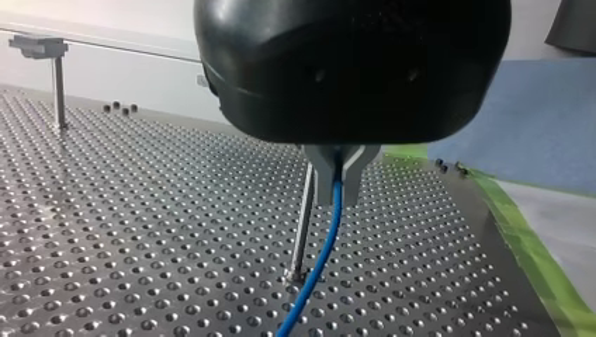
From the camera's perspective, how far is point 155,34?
132.5 centimetres

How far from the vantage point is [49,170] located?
0.43m

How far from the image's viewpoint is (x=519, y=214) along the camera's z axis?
0.53 metres

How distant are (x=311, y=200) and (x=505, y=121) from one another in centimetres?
77.2

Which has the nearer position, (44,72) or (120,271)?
(120,271)

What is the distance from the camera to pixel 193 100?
3.785 feet

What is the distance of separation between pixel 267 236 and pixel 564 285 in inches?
10.48

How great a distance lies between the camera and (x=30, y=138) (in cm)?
50.7

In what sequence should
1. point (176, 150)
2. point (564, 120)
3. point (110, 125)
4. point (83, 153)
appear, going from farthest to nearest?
point (564, 120) → point (110, 125) → point (176, 150) → point (83, 153)

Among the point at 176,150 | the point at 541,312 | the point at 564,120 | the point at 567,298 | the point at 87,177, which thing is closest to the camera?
the point at 541,312

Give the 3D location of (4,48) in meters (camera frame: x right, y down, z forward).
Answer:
(-0.793, -0.356, 1.134)

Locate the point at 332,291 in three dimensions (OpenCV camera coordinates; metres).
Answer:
(0.022, 0.083, 0.322)

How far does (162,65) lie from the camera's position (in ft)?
3.71

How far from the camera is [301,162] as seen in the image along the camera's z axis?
582 millimetres

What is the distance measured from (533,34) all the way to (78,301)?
1303mm

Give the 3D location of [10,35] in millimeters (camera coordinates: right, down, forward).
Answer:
(-772, -386, 1125)

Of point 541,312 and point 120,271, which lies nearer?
point 120,271

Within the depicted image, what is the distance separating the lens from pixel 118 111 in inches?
26.27

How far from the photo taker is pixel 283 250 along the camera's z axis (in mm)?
358

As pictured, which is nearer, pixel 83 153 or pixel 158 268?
pixel 158 268

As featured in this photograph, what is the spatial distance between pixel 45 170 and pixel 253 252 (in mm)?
242

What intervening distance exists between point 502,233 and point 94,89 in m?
1.09

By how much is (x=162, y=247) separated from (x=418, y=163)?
44.0cm
